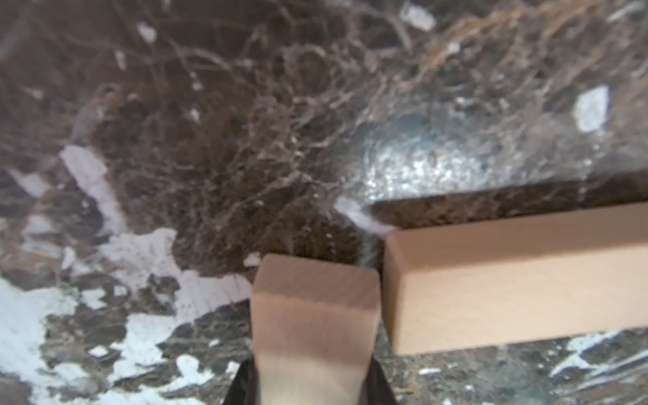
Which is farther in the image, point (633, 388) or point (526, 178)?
point (633, 388)

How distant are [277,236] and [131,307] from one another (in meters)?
0.046

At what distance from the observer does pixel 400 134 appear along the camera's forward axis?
6.7 centimetres

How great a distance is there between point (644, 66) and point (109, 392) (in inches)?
6.41

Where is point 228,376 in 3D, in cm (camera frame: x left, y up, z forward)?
(3.2, -5.4, 10.6)

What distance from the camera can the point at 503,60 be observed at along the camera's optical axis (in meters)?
0.061

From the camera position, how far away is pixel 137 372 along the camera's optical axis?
100 millimetres

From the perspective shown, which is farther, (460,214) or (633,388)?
(633,388)

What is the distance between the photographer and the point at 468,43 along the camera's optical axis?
0.192 ft

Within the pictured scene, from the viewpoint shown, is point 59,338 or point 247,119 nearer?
point 247,119

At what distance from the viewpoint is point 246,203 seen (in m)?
0.071

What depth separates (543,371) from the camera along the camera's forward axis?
123mm

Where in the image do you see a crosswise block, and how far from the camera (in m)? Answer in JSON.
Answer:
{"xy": [554, 276], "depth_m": 0.074}

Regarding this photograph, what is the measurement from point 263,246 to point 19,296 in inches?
2.53

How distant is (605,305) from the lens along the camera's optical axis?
81 mm

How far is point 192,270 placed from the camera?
8.0 cm

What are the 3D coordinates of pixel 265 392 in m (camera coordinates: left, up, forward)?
(0.016, -0.048, 0.086)
